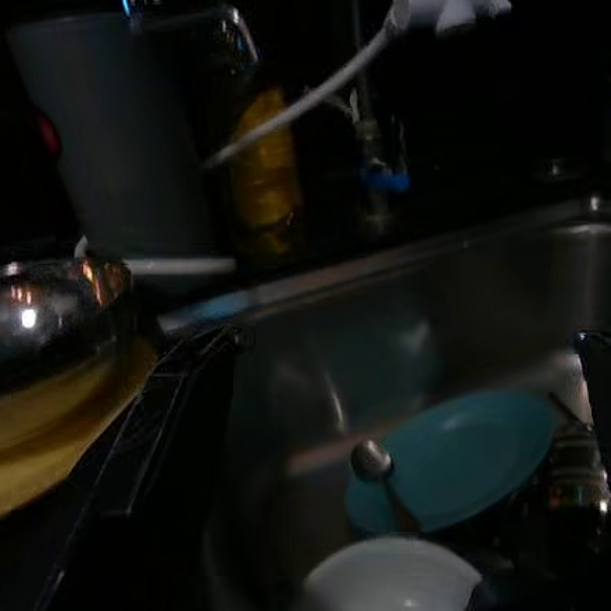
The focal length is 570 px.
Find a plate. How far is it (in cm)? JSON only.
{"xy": [472, 447], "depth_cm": 54.2}
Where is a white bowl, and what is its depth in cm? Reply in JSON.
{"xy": [383, 578], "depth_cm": 41.7}
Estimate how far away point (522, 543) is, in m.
0.471
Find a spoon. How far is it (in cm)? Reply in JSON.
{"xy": [371, 460], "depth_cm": 57.5}
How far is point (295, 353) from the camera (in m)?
0.563
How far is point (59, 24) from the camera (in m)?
0.413
